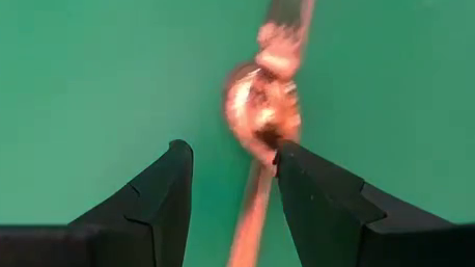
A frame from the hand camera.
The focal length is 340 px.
<question>am I lined up on the spoon at pixel <262, 108> to within 1 cm</question>
<answer>No</answer>
<question>For this image, determine the depth of the spoon at pixel <262, 108>. (Unit: centimetres) Roughly is fine.</question>
<answer>Approximately 17 cm</answer>
